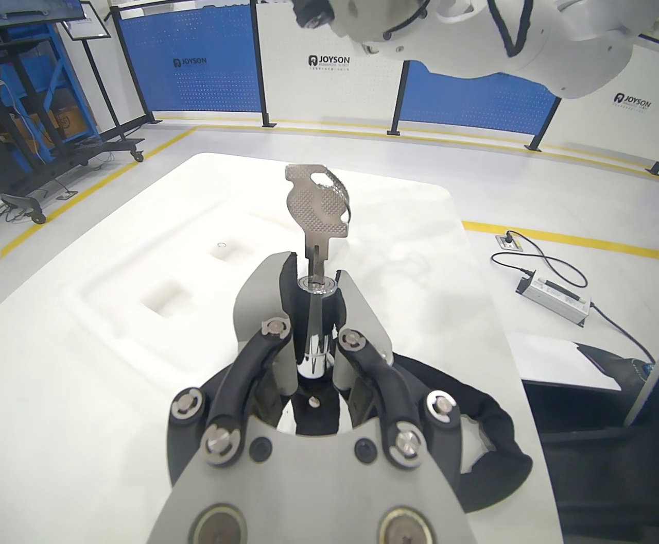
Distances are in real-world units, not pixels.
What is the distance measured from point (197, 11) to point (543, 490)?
3.70 m

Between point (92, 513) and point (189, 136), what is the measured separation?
3.23 meters

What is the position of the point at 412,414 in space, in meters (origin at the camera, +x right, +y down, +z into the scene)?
(0.026, 0.037, 0.065)

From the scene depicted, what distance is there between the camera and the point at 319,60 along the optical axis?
2.37 meters

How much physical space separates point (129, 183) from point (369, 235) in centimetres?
220.1

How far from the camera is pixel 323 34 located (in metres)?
2.21

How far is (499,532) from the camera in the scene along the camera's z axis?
6.12 inches

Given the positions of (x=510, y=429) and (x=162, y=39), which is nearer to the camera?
(x=510, y=429)

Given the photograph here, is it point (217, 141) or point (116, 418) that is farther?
point (217, 141)

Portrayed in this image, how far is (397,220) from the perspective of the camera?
43.1cm

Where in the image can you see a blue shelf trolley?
(71, 109)

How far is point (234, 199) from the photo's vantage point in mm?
383

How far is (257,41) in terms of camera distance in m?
2.33

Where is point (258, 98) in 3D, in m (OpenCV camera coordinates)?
(-0.634, -2.007, 2.710)

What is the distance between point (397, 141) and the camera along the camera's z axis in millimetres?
2569

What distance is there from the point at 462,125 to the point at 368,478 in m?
3.38

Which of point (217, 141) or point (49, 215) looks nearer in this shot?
point (49, 215)

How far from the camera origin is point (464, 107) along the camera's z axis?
2416 millimetres
